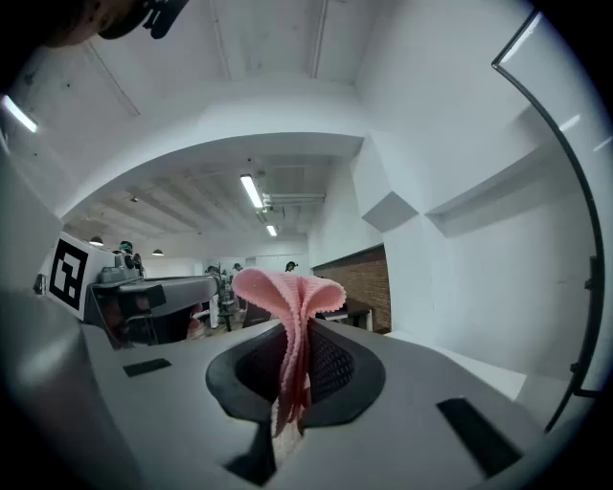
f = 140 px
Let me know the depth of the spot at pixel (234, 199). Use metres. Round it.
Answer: ~3.67 m
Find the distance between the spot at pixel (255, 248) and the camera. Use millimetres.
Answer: ~5066 mm
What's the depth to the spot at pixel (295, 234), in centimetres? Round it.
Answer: ~530 cm
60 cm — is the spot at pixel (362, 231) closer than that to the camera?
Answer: Nope
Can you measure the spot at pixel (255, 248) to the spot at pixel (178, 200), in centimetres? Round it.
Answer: ~287 cm
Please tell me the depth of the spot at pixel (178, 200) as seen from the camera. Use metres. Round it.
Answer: ~2.95 m
